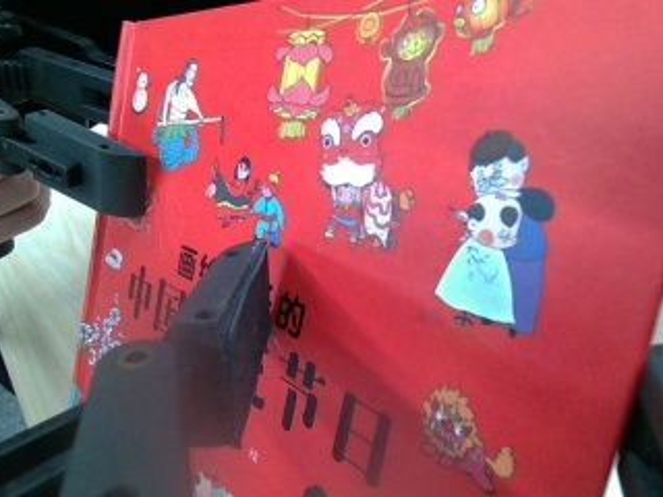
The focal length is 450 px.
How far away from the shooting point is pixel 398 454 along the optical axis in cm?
8.4

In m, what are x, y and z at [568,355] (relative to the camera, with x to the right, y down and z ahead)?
(0.035, 0.016, 0.066)

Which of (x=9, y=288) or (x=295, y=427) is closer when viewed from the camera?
(x=295, y=427)

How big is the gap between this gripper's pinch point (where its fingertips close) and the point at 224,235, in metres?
0.042

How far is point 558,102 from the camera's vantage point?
2.65 inches

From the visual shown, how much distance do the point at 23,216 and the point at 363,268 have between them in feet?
0.675

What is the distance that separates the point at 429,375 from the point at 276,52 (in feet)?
0.258

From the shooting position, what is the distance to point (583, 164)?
6.5 cm

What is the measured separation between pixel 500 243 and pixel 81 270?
0.340m

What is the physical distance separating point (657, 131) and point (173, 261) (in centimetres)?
12.6

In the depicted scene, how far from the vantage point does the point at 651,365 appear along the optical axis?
6.3 centimetres

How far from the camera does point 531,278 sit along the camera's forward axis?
0.229 feet

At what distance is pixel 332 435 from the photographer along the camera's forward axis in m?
0.093

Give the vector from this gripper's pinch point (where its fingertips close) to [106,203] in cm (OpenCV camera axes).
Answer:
(-8.4, -2.1, 3.5)

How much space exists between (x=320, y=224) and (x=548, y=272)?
46 millimetres

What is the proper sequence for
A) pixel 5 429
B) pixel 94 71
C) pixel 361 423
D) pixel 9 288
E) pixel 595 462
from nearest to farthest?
pixel 595 462 → pixel 361 423 → pixel 94 71 → pixel 9 288 → pixel 5 429

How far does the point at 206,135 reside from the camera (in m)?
0.127

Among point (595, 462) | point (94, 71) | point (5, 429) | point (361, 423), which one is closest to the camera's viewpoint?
point (595, 462)

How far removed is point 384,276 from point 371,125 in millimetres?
30

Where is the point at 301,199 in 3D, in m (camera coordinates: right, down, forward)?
(-0.007, -0.011, 0.099)

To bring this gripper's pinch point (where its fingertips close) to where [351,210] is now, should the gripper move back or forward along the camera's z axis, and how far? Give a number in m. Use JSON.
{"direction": "back", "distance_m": 0.021}

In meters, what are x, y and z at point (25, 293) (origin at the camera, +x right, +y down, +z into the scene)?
(-0.227, 0.033, 0.338)

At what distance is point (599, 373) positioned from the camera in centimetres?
6.4

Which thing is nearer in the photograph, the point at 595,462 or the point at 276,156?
the point at 595,462

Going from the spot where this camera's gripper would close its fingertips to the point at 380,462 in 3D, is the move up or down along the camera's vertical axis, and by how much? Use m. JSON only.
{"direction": "down", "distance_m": 0.035}

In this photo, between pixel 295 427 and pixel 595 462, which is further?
pixel 295 427

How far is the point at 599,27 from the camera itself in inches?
2.50
